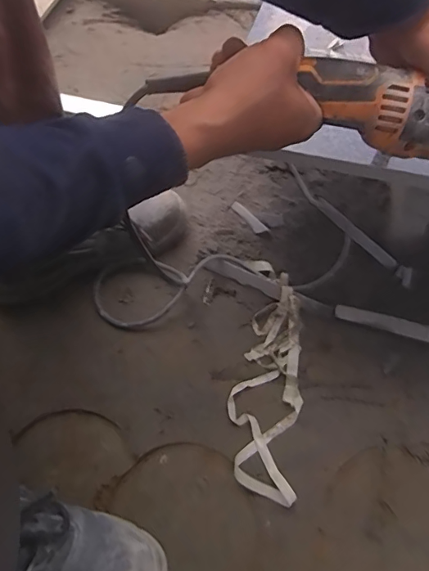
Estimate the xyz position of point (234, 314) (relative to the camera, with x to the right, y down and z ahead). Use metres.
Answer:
(0.027, 0.039, 0.621)

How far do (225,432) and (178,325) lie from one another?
6.00 inches

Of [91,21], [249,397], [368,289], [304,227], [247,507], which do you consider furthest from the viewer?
[91,21]

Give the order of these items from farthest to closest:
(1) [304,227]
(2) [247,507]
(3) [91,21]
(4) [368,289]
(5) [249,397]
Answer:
(3) [91,21]
(1) [304,227]
(4) [368,289]
(5) [249,397]
(2) [247,507]

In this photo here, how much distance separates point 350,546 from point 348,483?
0.062 meters

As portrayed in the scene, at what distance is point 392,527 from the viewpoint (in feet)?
1.600

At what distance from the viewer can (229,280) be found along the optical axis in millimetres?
646

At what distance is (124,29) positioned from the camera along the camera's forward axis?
3.311ft

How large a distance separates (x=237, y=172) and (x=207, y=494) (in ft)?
1.620

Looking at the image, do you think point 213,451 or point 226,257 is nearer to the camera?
point 213,451

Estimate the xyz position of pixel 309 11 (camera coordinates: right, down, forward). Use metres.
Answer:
(0.074, -0.214, 0.357)

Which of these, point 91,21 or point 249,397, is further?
point 91,21

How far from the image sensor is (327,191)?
0.731 m

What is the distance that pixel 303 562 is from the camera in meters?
0.472

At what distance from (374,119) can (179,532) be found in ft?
1.468

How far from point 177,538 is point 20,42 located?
0.535 metres

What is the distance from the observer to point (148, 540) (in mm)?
459

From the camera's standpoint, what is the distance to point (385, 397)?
0.553m

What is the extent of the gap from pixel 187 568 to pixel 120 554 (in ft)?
0.291

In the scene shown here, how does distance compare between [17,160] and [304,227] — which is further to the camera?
[304,227]

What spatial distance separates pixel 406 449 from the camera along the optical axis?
0.526 m

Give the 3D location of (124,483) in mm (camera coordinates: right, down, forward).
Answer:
(-101, 221, 511)

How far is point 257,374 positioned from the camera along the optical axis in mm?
578
